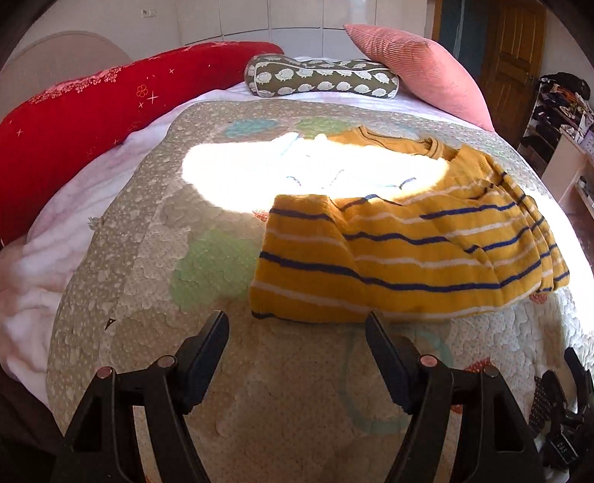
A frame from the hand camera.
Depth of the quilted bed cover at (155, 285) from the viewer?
Approximately 0.186 metres
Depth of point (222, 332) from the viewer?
Approximately 0.100 metres
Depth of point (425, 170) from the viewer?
Approximately 0.253 metres
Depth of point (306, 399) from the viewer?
Approximately 0.128 metres
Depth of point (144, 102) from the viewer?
Approximately 0.392 metres
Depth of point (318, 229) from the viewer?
Approximately 0.168 metres
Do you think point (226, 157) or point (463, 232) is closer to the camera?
Point (463, 232)
